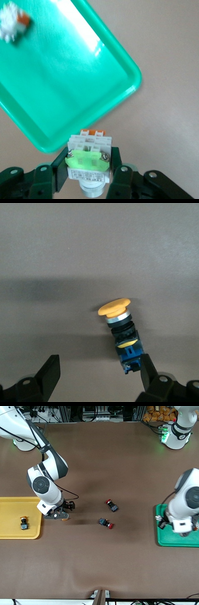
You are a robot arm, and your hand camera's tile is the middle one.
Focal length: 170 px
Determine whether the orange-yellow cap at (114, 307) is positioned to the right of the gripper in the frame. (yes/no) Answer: yes
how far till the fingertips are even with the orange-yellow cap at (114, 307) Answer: The orange-yellow cap at (114, 307) is 27 millimetres ahead.
